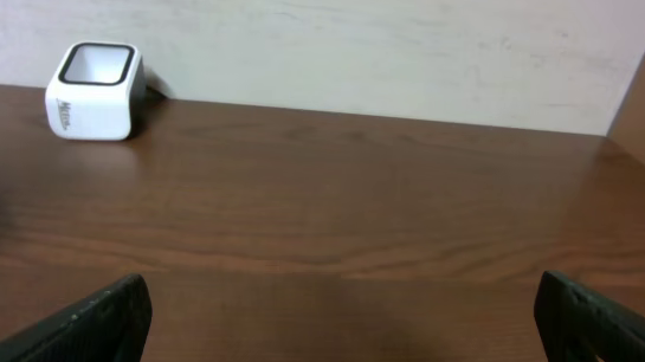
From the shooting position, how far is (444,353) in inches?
10.20

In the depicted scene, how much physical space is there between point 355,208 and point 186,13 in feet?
1.166

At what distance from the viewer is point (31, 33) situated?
1.730 feet

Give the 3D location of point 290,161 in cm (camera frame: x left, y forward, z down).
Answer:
(3.7, 45.2, -2.3)

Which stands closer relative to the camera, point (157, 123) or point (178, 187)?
point (178, 187)

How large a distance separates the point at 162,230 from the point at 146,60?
317 millimetres

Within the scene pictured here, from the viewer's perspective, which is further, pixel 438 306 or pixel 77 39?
pixel 77 39

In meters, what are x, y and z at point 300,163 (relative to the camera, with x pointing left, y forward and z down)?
(0.026, 0.449, -0.020)

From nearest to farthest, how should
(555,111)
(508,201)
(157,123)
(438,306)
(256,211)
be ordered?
(438,306) < (256,211) < (508,201) < (157,123) < (555,111)

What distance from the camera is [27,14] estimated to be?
1.688ft

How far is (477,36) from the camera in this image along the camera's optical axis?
1.720ft

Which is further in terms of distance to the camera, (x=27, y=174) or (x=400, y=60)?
(x=400, y=60)

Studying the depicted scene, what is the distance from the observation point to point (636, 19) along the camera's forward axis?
51.3 cm

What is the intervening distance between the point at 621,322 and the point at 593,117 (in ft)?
2.151

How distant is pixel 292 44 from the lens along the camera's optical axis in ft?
1.747

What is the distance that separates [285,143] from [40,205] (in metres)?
0.257

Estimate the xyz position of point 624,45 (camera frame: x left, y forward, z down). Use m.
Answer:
(-0.439, 0.530, -0.197)

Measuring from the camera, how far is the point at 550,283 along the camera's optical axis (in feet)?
0.290

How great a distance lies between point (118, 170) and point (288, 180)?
0.176m

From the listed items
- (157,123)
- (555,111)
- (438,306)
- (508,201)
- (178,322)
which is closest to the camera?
(178,322)

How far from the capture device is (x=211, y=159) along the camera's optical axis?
44.3 centimetres

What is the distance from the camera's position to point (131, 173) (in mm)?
405

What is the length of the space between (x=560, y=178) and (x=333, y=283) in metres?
0.352
